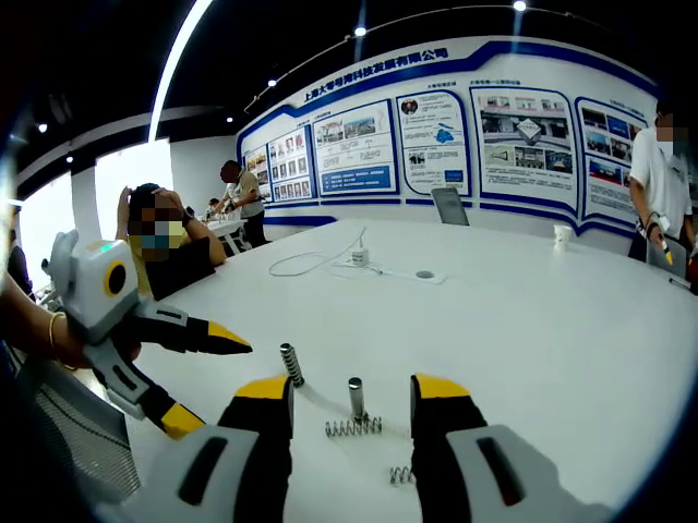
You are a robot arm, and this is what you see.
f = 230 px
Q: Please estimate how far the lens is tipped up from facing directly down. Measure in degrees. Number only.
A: 71
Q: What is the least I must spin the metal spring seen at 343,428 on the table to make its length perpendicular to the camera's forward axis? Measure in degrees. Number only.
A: 0
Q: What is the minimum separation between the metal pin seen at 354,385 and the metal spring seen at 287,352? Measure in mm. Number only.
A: 74
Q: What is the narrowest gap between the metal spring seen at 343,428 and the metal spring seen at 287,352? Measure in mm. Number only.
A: 61
